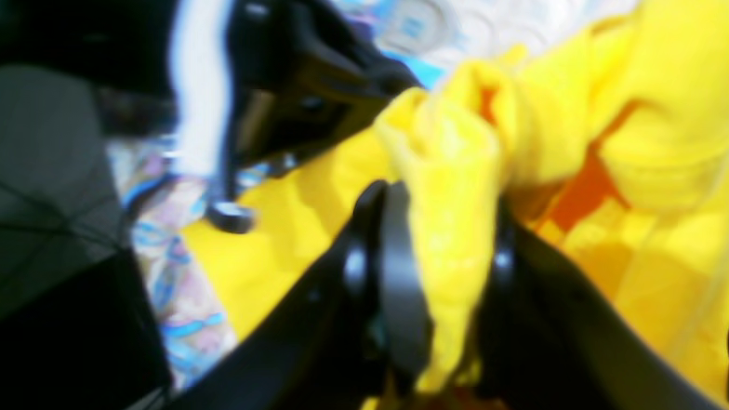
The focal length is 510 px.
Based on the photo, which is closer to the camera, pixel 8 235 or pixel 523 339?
pixel 523 339

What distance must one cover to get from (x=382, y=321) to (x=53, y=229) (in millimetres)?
1285

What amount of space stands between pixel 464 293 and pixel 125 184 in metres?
0.246

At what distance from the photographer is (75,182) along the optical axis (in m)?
1.205

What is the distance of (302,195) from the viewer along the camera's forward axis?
0.246 meters

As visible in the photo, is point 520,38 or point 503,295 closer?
point 503,295

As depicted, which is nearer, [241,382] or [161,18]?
[241,382]

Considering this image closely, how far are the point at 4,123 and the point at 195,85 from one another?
53.33 inches

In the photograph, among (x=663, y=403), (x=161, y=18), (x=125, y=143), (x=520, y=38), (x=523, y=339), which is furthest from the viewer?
(x=125, y=143)

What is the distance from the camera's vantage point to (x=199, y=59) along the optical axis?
16.3 centimetres

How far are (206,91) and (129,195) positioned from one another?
14.9 centimetres

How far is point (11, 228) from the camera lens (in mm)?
1225

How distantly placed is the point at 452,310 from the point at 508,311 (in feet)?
0.033

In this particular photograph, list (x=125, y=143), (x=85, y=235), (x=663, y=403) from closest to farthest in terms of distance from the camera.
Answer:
(x=663, y=403) < (x=125, y=143) < (x=85, y=235)

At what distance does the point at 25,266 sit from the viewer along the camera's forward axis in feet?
3.927

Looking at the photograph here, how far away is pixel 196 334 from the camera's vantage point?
262mm

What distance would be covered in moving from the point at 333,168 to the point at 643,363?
0.191m

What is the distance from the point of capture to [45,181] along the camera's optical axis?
122.6 cm

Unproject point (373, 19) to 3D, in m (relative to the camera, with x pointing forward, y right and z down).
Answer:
(0.270, 0.006, -0.093)

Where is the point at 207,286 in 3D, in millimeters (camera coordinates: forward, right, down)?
(264, -76, 41)

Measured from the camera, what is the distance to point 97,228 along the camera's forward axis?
3.830ft

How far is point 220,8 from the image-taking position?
16.5 cm

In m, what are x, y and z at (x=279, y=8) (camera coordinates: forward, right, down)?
(0.177, -0.026, -0.063)
